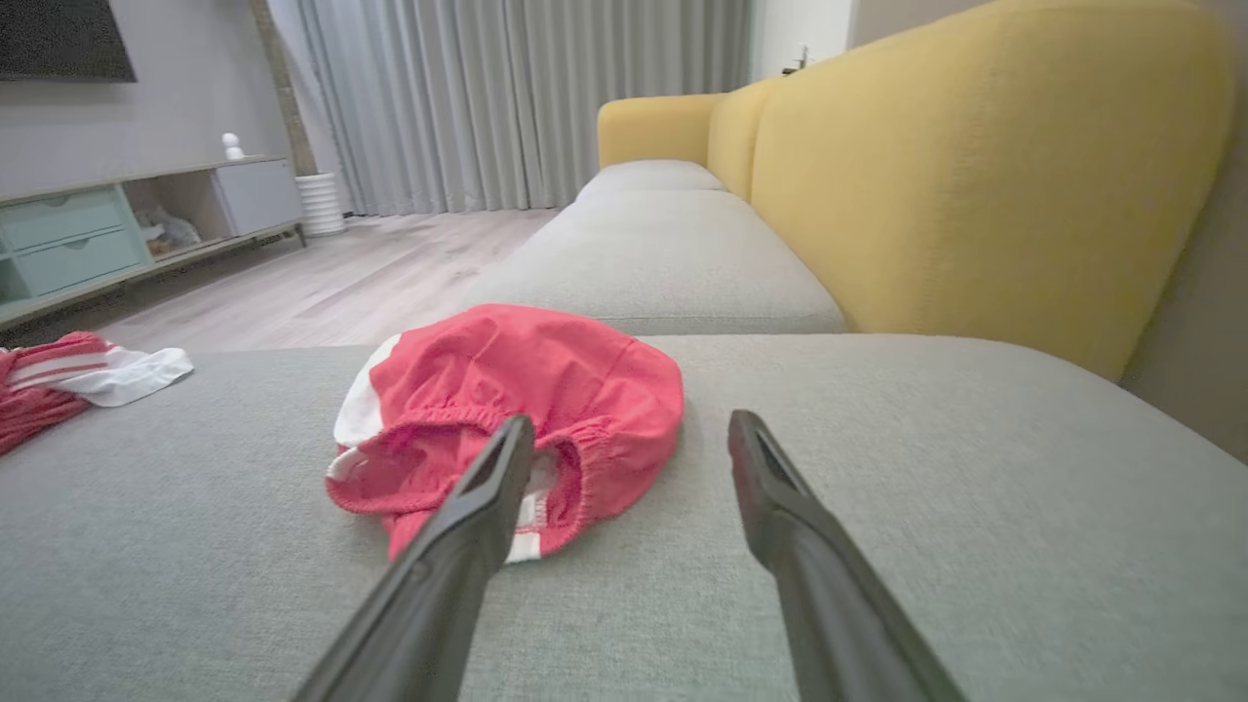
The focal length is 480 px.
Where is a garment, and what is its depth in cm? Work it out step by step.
Pixel: (504, 362)
Edge pixels: (335, 429), (675, 437)
Size in the image = √((675 − 335)² + (437 − 429)²) = 340 px
Actual size ≈ 19.6 cm
Distance from the camera = focal length × actual size / size in the image = 480 × 19.6 / 340 = 27.7 cm
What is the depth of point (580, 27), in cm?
306.8
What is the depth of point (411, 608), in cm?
6.4
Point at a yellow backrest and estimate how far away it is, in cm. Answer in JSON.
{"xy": [986, 159], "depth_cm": 48.0}
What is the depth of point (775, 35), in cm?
237.1
